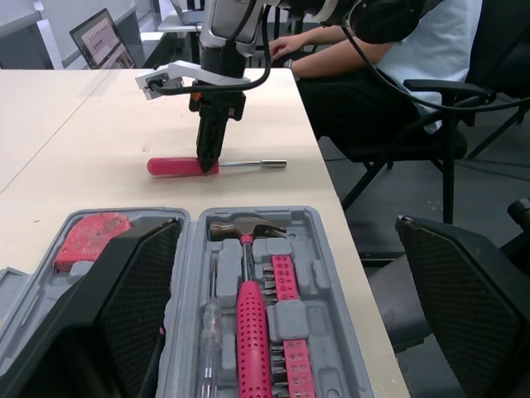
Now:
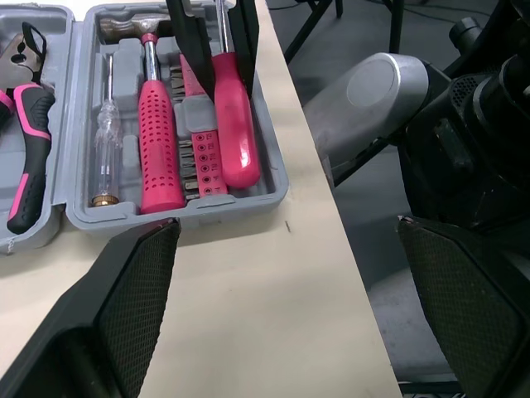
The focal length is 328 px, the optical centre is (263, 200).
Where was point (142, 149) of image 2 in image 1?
[239, 352]
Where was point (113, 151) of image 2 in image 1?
[215, 352]
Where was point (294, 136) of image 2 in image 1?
[374, 344]
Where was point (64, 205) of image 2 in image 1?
out of view
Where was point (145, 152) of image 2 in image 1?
[242, 357]
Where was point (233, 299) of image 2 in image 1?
out of view
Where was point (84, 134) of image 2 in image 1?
[193, 334]
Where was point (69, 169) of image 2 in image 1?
[178, 371]
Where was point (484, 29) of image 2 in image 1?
out of view
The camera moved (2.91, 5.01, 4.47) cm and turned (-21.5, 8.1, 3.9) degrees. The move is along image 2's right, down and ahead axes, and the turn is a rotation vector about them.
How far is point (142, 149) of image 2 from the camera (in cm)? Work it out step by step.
Match in image 1: (239, 352)
Lens distortion: small
With the camera's turn undone = (239, 352) rotated by (21.5, -8.1, -3.9) degrees = (201, 223)
Parallax in y = 223 − 149 = 74 px
Pixels from centre = 223 − 200 = 23 px
Depth = (focal length × move down − pixels from centre × move ahead) / parallax = (328 × 5.01 − 23 × 4.47) / 74 = (1643.28 − 102.81) / 74 = 1540.47 / 74 = 20.8 cm
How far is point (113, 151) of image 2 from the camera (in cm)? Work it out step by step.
Match in image 1: (215, 352)
Lens distortion: small
With the camera's turn undone = (215, 352) rotated by (21.5, -8.1, -3.9) degrees = (179, 225)
Parallax in y = 225 − 151 = 74 px
Pixels from centre = 225 − 200 = 25 px
Depth = (focal length × move down − pixels from centre × move ahead) / parallax = (328 × 5.01 − 25 × 4.47) / 74 = (1643.28 − 111.75) / 74 = 1531.53 / 74 = 20.7 cm
